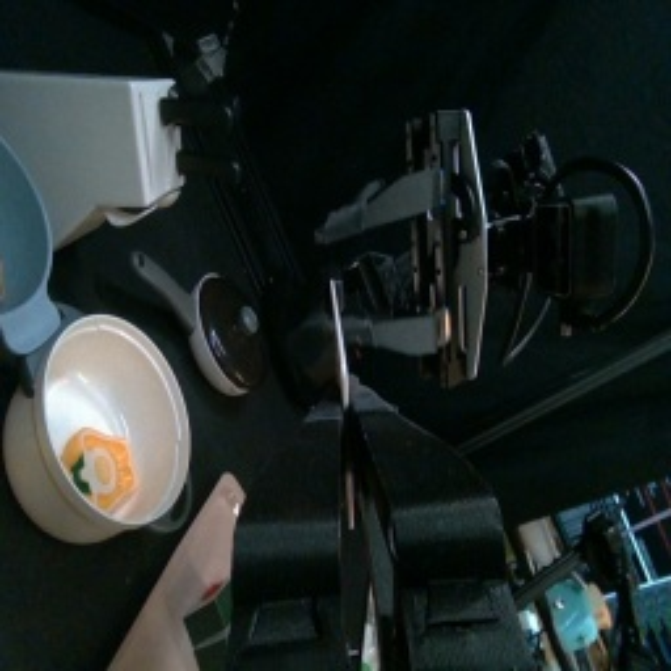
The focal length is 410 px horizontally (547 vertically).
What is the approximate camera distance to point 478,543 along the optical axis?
0.071 meters

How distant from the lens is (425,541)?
0.071 metres

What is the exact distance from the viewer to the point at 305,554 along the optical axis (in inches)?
2.75

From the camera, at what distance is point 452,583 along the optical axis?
2.79 inches

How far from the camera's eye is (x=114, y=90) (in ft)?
0.990

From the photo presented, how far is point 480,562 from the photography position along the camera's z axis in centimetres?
7.1
